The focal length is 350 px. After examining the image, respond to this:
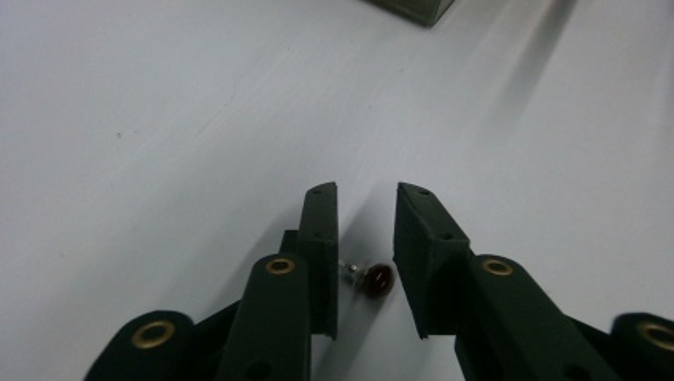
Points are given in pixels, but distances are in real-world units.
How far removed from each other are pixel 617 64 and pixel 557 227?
99 mm

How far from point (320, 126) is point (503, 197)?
7.4 cm

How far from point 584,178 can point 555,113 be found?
1.25 inches

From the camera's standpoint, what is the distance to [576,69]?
15.8cm

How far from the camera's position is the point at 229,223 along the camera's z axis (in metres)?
0.12

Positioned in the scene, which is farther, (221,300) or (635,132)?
(635,132)

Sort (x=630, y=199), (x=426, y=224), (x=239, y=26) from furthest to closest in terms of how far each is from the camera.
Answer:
(x=239, y=26) → (x=630, y=199) → (x=426, y=224)

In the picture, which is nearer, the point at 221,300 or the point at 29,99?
the point at 221,300

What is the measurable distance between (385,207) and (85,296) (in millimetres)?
100

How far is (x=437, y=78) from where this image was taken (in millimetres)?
152

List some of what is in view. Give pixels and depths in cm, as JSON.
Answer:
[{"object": "thin metal lead", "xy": [371, 278], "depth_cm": 11.0}]

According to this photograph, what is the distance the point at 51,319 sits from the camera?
4.03 inches

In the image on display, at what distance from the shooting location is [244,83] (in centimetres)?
14.7

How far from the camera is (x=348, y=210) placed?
0.398ft

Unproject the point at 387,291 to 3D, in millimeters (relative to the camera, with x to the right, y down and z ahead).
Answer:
(16, 32, 109)

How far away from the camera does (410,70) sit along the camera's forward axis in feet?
0.50

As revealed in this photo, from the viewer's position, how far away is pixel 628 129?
0.14 metres

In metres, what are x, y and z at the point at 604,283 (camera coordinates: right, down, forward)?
(0.089, 0.031, 0.112)
